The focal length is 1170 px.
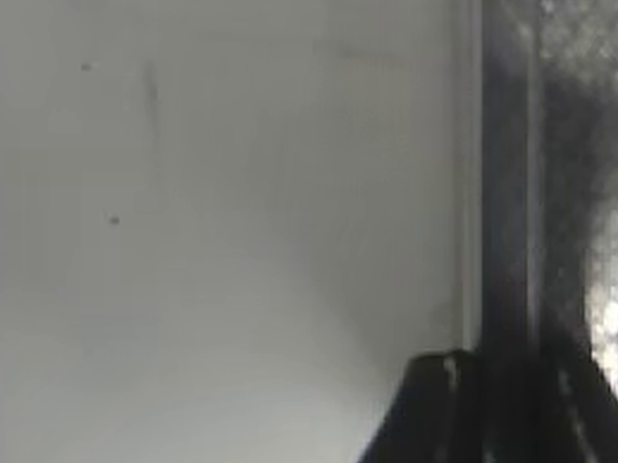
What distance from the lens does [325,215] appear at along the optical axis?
4.58 inches

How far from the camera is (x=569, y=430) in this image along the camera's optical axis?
0.098 meters

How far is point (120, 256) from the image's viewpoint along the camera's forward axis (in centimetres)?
11.8

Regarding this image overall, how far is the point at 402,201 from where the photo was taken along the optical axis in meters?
0.115

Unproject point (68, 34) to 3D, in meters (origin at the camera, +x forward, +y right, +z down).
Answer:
(0.111, -0.022, -0.018)

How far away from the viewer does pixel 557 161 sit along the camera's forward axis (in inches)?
4.45

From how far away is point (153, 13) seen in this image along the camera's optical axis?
0.110m

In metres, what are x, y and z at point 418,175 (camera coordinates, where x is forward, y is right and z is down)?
(0.114, 0.011, -0.005)

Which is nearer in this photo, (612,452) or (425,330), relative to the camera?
(612,452)

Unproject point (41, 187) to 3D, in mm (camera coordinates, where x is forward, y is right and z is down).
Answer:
(116, -25, -4)

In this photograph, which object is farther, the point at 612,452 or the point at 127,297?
the point at 127,297

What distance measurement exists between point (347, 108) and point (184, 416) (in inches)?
1.42

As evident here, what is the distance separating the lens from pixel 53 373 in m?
0.123

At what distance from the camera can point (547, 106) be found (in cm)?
11.1

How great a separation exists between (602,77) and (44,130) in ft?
0.175

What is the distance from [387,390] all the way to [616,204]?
0.030m

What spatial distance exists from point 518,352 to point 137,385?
0.038 m

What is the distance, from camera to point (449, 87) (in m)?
0.112
